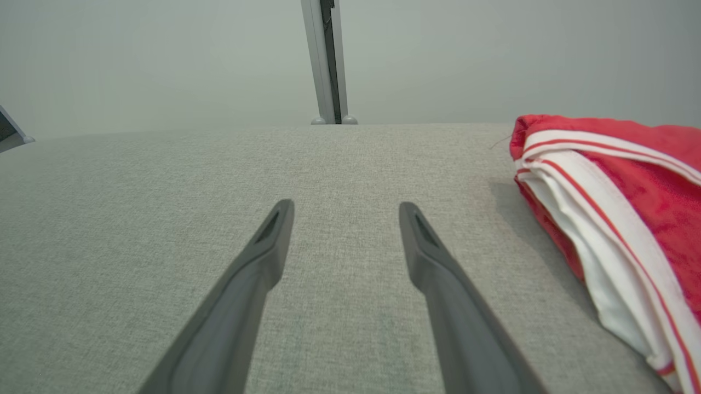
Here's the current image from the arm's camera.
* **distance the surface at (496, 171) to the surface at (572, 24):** 18.7 inches
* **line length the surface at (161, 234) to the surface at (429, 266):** 8.7 inches
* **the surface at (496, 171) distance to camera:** 9.6 inches
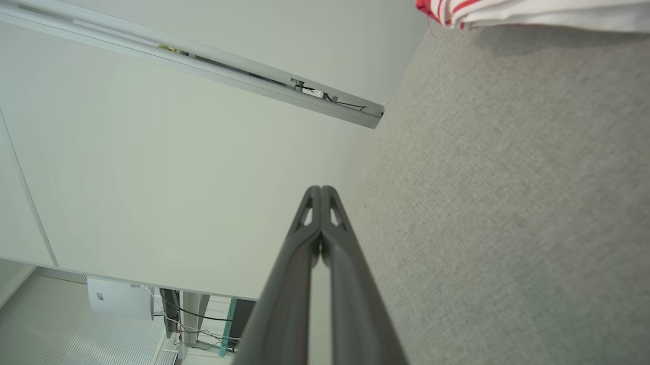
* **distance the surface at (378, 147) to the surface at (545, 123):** 9.0 inches
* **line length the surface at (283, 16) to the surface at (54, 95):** 26.7 inches
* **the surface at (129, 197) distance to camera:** 33.6 inches
